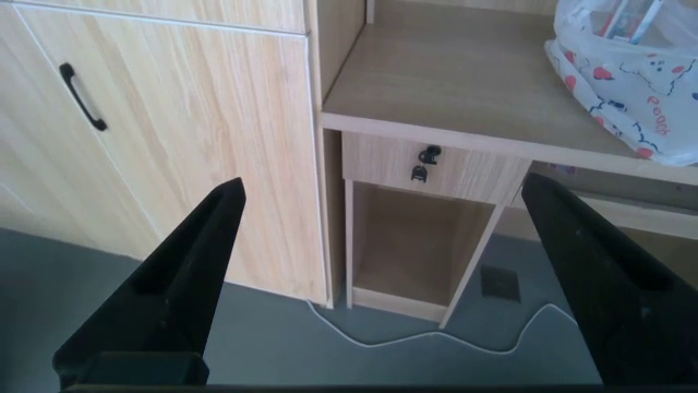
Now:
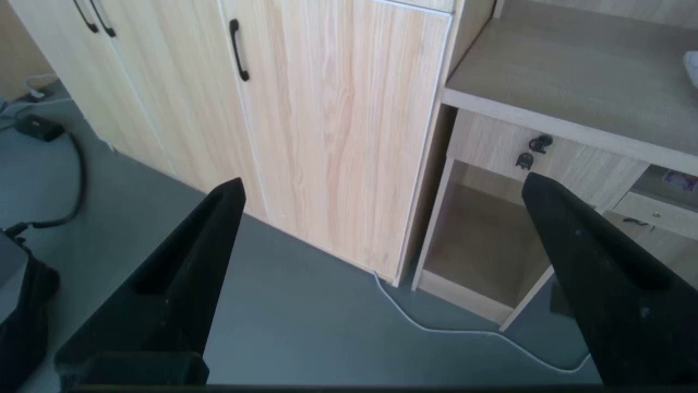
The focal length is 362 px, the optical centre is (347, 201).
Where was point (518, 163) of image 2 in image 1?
[413, 176]
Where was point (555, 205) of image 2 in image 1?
on the gripper
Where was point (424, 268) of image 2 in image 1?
[354, 285]
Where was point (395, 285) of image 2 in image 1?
[330, 307]
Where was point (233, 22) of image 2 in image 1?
[65, 66]
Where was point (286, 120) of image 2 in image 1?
[164, 166]
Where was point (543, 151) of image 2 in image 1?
[434, 161]
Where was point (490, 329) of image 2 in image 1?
[430, 329]
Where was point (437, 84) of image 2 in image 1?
[313, 109]
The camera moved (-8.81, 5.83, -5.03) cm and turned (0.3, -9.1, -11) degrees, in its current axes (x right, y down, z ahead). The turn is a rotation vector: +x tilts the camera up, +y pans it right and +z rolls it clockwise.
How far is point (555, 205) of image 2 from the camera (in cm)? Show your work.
In image 1: it moves with the camera, so can't triangulate
Depth by eye ≈ 11.2 cm
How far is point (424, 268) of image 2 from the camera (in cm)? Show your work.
In image 1: (354, 285)
Lens distortion: small
With the camera's turn undone = (354, 285) rotated by (-0.3, 9.1, 11) degrees = (395, 293)
Shift in x = 395 - 424 = -29 px
Pixels from centre = 395 - 347 = 48 px
Depth = (focal length × move right - pixels from centre × move ahead) / shift = (362 × (-8.81) - 48 × (-5.03)) / (-29) = (-3189.22 - (-241.44)) / (-29) = -2947.78 / (-29) = 101.6 cm
